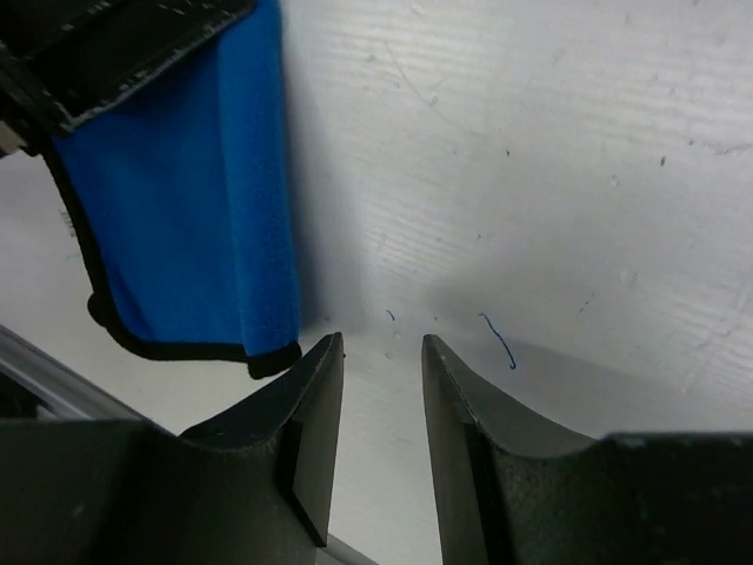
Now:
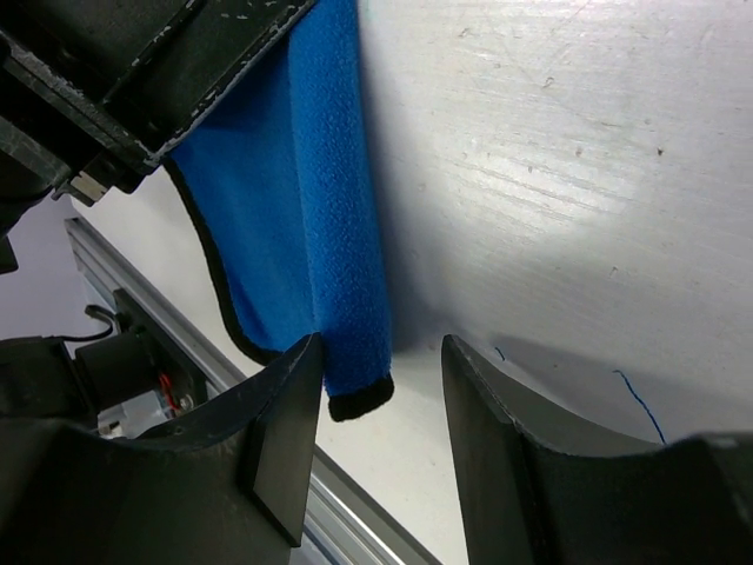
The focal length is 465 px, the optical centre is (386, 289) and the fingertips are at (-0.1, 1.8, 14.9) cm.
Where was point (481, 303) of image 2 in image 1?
[379, 271]
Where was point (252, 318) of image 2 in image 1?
[132, 308]
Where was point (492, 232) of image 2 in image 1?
[387, 213]
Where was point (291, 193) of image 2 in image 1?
[202, 180]
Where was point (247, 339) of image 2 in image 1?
[126, 330]
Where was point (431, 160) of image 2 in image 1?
[338, 157]
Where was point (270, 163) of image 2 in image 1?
[177, 150]
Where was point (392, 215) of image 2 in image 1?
[301, 202]
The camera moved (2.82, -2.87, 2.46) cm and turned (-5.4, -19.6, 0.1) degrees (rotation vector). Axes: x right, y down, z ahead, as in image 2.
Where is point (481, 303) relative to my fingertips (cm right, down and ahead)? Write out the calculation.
Same point in image 1: (379, 271)
Lens distortion: small
Without the rotation = (379, 271) rotated by (5.4, 19.6, -0.1) degrees = (544, 224)
Disparity in y = 224 - 303 = -79 px
Pixels from centre = 224 - 289 = -65 px
Depth = (focal length · move down - pixels from centre · move ahead) / disparity = (465 · (-2.87) - (-65) · 2.46) / (-79) = (-1334.55 - (-159.9)) / (-79) = -1174.65 / (-79) = 14.9 cm
Right of the camera = (x - centre x) · depth / focal length = (481 - 386) · 14.9 / 465 = 3.0 cm
Down from the camera = (y - centre y) · depth / focal length = (303 - 289) · 14.9 / 465 = 0.4 cm
From the fingertips = (right, down, depth) - fingertips = (3.0, 0.4, 14.9) - (-0.1, 1.8, 14.9) = (3.1, -1.4, 0.0) cm
Between the fingers? maybe
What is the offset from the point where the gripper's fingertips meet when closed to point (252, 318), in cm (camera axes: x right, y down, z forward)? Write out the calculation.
Same point in image 1: (132, 308)
Lens distortion: small
Without the rotation = (132, 308) rotated by (5.4, 19.6, -0.1) degrees = (312, 264)
Disparity in x = 312 - 252 = 60 px
Pixels from centre = 312 - 386 = -74 px
Depth = (focal length · move right - pixels from centre · move ahead) / disparity = (465 · 2.82 - (-74) · 2.46) / 60 = (1311.3 - (-182.04)) / 60 = 1493.34 / 60 = 24.9 cm
Right of the camera = (x - centre x) · depth / focal length = (252 - 386) · 24.9 / 465 = -7.2 cm
Down from the camera = (y - centre y) · depth / focal length = (318 - 289) · 24.9 / 465 = 1.6 cm
From the fingertips = (right, down, depth) - fingertips = (-7.2, 1.6, 24.9) - (-0.1, 1.8, 14.9) = (-7.1, -0.2, 10.0) cm
Between the fingers? no
